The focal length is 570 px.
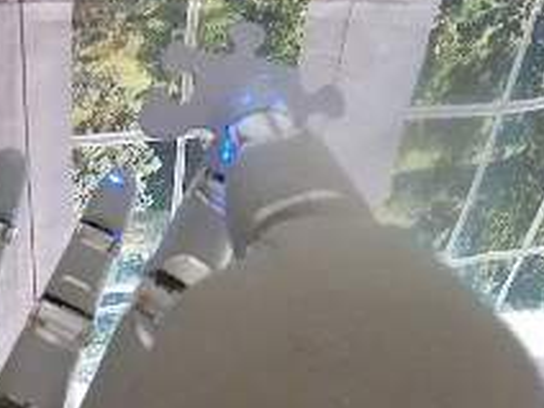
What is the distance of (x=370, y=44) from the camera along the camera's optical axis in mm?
667

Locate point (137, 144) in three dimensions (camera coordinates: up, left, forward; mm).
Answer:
(56, 137, 580)

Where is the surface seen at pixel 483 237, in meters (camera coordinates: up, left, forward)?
(-0.048, -0.262, 0.891)

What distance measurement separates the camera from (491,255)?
913 millimetres

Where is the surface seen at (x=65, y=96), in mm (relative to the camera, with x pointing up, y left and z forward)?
(95, 192, 521)

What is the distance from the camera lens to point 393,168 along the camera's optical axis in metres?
0.757

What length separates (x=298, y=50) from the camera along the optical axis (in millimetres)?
627

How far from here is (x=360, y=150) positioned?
2.369ft

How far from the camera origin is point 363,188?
2.453 ft

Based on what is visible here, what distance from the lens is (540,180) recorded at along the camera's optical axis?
2.923ft

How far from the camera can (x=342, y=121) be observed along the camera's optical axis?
691 mm

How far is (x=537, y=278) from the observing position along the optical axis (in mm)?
986
